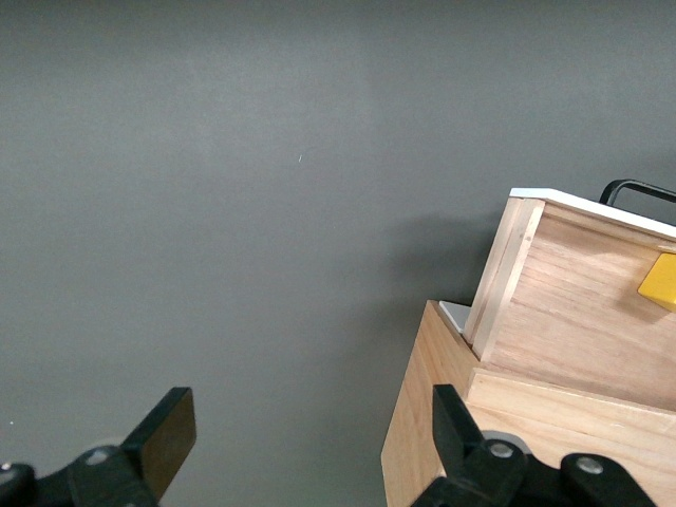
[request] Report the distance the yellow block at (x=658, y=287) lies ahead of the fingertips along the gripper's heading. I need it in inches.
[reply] 9.6in
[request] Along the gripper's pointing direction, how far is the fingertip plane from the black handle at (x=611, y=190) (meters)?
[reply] 0.227m
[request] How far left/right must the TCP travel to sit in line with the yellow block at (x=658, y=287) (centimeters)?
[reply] Right 32.8cm
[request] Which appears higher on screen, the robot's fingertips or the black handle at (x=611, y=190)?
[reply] The black handle at (x=611, y=190)
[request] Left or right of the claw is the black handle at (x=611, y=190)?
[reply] Right
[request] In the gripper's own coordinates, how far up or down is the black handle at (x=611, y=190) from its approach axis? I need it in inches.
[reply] Up 4.2in
